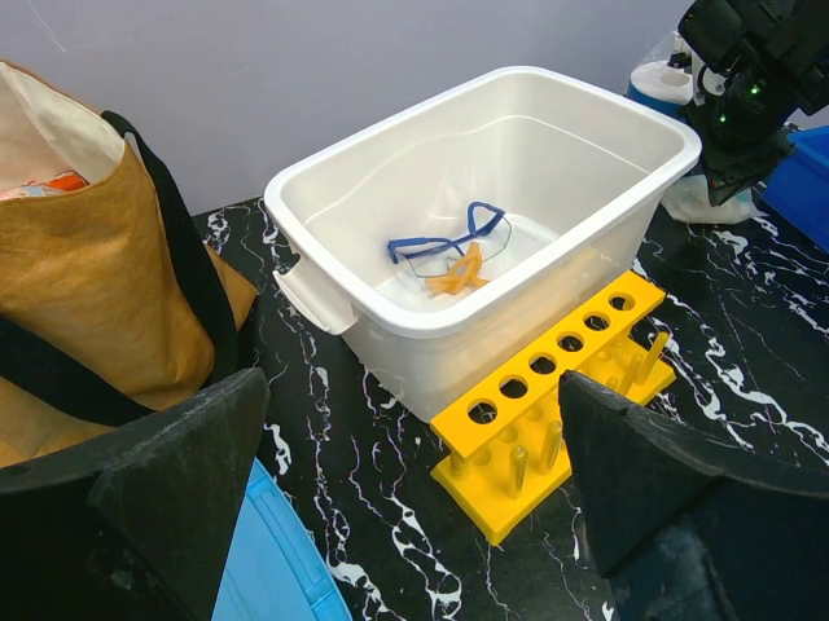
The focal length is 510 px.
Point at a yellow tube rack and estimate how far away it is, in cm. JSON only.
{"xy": [520, 458], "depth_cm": 34.9}
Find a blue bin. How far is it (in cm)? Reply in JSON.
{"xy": [795, 194], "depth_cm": 57.4}
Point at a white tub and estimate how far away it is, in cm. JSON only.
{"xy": [577, 161], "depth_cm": 53.1}
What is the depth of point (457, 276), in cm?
56.2
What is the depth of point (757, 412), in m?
0.445
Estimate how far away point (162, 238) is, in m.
0.361
